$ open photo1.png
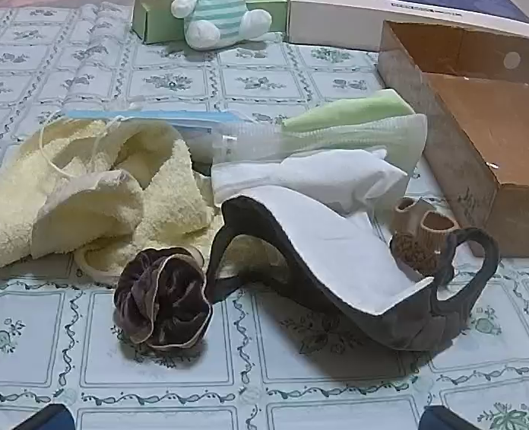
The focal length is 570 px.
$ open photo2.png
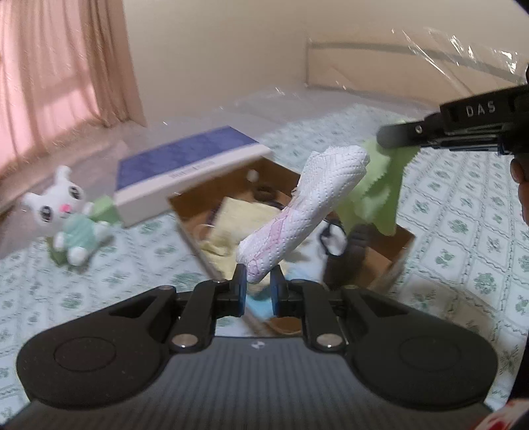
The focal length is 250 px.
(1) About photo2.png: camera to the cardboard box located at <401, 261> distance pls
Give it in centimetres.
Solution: 27.0
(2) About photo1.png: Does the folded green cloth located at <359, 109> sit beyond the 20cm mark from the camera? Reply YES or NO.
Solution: YES.
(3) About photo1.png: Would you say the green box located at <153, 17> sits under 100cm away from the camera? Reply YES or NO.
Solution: YES.
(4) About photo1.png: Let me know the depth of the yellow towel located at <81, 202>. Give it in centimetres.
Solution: 32.8
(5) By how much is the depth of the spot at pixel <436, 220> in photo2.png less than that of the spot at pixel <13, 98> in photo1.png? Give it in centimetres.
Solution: 17.7
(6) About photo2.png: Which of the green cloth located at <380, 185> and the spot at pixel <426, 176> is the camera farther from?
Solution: spot at pixel <426, 176>
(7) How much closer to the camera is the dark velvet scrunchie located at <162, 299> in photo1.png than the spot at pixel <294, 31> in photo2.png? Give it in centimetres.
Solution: 112.7
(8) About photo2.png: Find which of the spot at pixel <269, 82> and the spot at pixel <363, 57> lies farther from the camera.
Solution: spot at pixel <269, 82>
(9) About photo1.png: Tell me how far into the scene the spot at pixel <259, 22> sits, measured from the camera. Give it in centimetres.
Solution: 67.9
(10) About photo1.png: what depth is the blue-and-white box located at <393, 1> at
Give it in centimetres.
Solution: 71.4
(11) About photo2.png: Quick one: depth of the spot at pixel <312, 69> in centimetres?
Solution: 160.7
